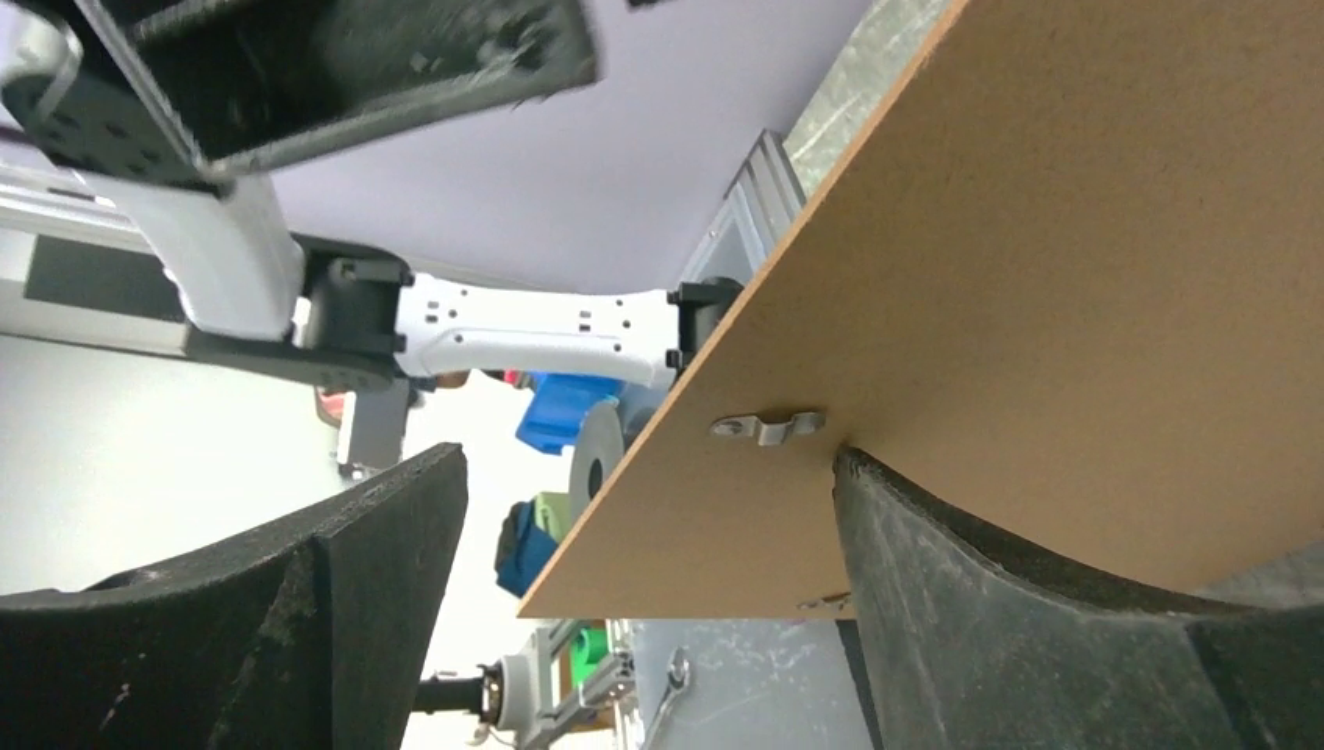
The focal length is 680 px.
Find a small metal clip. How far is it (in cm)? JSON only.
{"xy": [770, 433], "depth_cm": 13.7}
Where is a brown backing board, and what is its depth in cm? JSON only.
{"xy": [1032, 300], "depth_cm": 11.3}
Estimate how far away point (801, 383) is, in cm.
12.4
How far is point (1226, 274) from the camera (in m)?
0.114
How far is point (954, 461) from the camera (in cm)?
15.3
